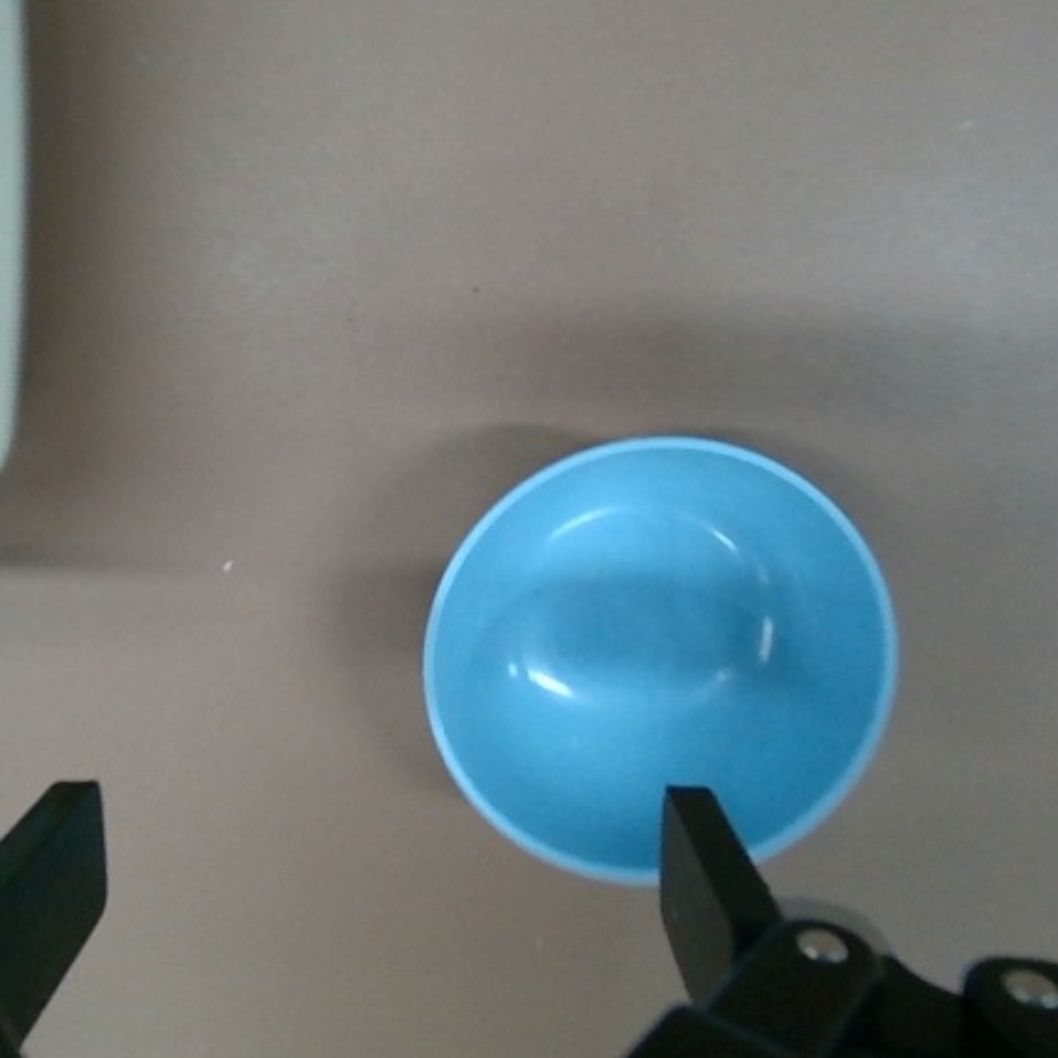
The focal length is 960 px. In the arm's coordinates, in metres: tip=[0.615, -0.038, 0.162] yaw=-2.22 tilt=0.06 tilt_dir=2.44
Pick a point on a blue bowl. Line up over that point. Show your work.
Blue bowl: at (667, 612)
Spot straight below the gripper: (413, 592)
Offset right in the picture ~ 0.085 m
Offset up in the picture ~ -0.006 m
Picture right, in the arm's axes = (cos(yaw), sin(yaw)) = (cos(-2.22), sin(-2.22)) = (-0.605, -0.797)
Picture up, in the arm's axes = (-sin(yaw), cos(yaw)) = (0.797, -0.605)
Move = offset right * picture right + offset up * picture up = 0.085 * (-0.605, -0.797) + (-0.006) * (0.797, -0.605) = (-0.056, -0.064) m
Target = tip + move = (0.615, -0.038) + (-0.056, -0.064) = (0.559, -0.102) m
Distance to move = sqrt((-0.056)**2 + (-0.064)**2) = 0.085 m
Already lined up (within 0.02 m)? 0.085 >= 0.02, so no
